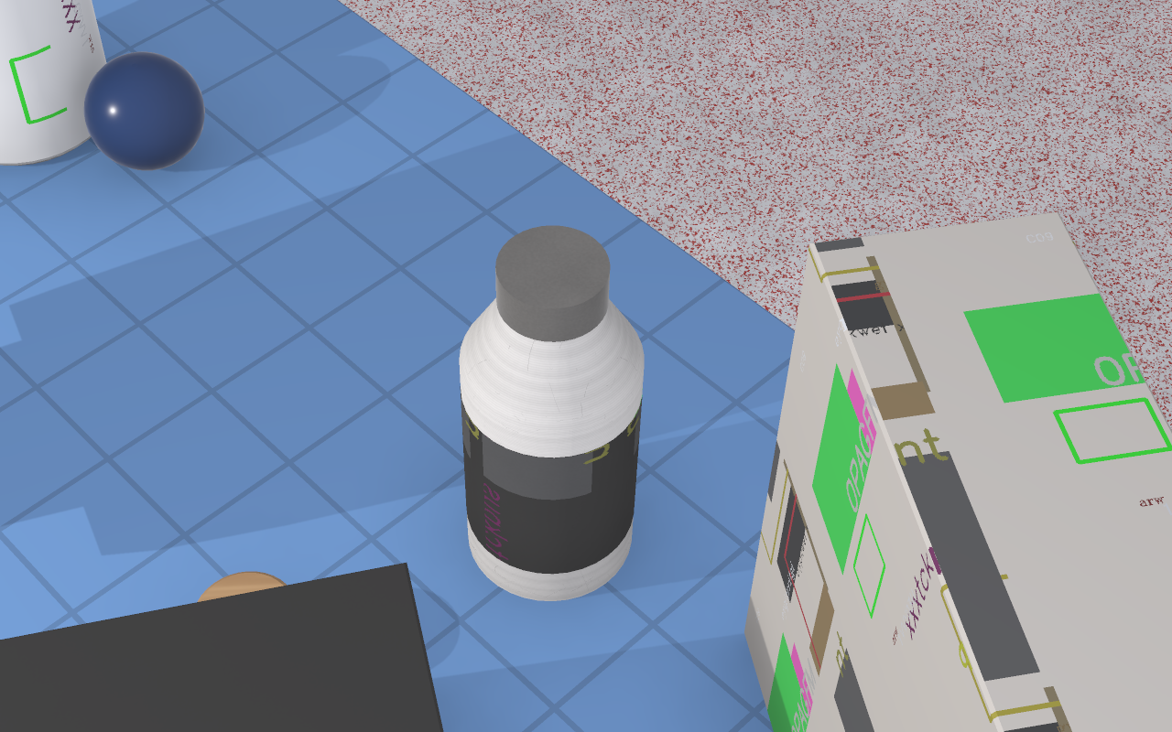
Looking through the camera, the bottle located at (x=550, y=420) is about four hundred seventy-three millimetres away.
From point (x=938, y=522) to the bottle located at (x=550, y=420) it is one hundred forty-five millimetres.
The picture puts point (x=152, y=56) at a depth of six hundred thirty-six millimetres.
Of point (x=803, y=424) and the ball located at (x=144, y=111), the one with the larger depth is the ball located at (x=144, y=111).
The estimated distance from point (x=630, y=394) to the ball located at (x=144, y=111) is two hundred forty-one millimetres.
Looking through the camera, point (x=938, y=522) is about three hundred fifty-four millimetres away.
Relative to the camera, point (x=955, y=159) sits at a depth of one thousand seven hundred thirty-seven millimetres.
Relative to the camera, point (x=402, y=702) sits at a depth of four hundred forty-four millimetres.
